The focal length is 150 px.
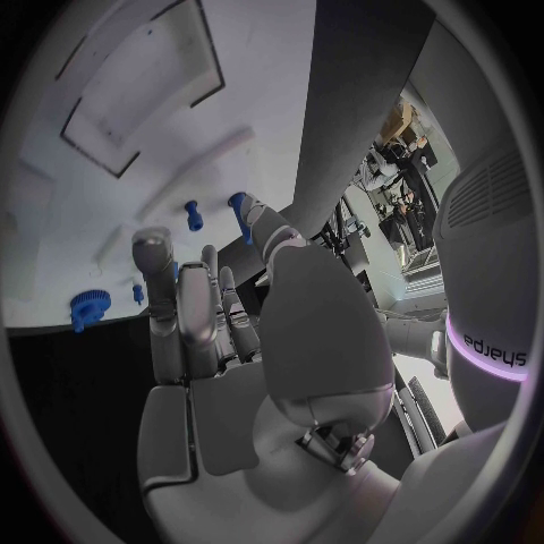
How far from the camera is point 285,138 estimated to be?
12.0 cm

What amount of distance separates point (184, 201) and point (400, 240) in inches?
134.91

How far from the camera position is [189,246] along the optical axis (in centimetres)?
17.6

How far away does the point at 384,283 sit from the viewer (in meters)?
2.657

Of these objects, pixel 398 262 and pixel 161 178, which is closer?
pixel 161 178

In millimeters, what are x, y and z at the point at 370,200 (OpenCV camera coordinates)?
(2102, -1193, 2614)

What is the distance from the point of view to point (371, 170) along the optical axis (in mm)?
1997

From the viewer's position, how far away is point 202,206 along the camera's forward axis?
13.1 centimetres

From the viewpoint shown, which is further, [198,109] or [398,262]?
[398,262]

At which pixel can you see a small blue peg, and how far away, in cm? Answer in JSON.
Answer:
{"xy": [236, 206], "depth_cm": 14.0}

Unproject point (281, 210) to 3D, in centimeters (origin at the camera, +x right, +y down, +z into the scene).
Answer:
(2.3, -8.9, 26.5)

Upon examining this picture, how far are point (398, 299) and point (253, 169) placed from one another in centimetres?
381.4

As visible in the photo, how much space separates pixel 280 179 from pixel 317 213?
0.266 metres

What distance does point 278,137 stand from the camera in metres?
0.114

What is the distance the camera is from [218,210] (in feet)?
0.492

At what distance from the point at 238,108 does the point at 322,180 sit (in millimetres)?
214

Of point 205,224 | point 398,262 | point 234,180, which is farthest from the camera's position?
point 398,262

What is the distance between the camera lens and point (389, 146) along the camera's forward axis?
162.8 cm
